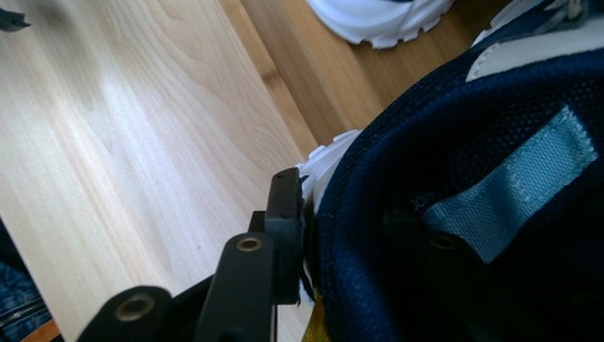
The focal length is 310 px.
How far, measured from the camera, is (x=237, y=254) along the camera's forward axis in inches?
2.68

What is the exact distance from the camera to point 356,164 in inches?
3.07

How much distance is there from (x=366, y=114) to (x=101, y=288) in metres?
0.33

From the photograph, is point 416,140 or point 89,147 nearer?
point 416,140

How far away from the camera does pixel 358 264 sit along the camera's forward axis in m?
0.07

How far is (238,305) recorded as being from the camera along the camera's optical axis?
5.4 centimetres

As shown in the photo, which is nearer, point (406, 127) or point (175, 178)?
point (406, 127)

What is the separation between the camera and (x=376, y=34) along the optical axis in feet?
0.49

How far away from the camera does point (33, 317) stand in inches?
13.81

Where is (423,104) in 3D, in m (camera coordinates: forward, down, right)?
(0.073, -0.016, 0.029)

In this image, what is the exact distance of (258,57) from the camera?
1.127ft

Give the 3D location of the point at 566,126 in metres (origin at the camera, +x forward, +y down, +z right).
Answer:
(0.079, -0.012, 0.068)

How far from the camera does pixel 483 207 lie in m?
0.09

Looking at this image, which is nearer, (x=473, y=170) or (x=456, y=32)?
(x=473, y=170)

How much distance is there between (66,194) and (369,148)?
1.186ft

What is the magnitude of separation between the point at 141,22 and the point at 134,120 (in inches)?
4.35

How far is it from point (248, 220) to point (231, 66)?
0.17 meters
